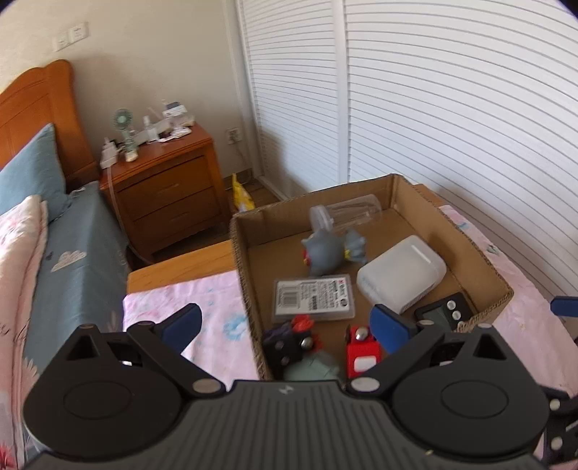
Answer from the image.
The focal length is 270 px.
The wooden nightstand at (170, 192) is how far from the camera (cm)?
98.6

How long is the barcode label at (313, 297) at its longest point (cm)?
8.0

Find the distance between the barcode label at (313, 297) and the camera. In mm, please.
284

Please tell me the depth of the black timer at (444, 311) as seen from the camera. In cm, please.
25.0

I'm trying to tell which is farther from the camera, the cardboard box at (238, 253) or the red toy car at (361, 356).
cardboard box

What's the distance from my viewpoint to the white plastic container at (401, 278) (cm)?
25.4

